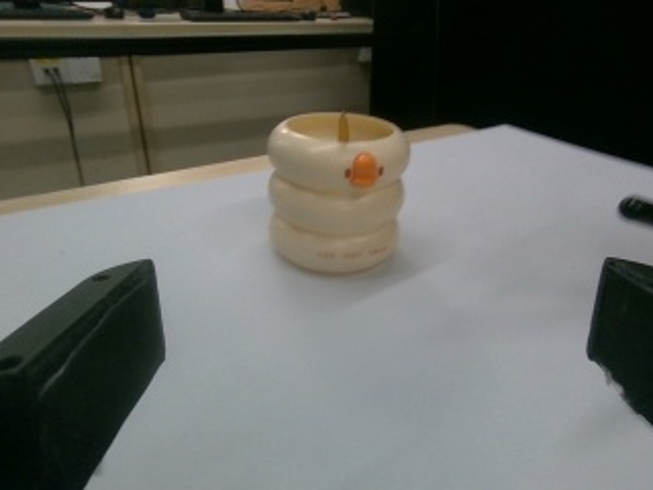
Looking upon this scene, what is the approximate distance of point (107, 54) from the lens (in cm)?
97.6

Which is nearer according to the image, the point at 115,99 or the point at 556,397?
the point at 556,397

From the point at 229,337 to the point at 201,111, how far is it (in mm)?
1423

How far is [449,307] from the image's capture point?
30.0 cm

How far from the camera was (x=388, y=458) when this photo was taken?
7.92 inches

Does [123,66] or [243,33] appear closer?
[243,33]

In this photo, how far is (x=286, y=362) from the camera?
0.251 metres

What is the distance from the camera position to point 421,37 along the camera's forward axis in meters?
1.430

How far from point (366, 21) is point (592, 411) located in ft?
5.763

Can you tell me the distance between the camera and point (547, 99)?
119.2 cm

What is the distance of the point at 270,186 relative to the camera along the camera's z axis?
322 mm

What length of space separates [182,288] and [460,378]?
0.190 meters

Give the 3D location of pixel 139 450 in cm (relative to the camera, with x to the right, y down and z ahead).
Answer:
(-8.5, 9.3, 20.0)

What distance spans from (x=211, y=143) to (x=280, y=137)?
1.396m

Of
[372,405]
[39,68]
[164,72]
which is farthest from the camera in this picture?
[164,72]

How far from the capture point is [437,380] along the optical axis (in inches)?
9.55

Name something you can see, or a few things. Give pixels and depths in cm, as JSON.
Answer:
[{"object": "holder", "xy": [337, 205], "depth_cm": 29.6}]

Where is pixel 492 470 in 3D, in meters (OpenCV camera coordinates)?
(0.075, 0.101, 0.197)
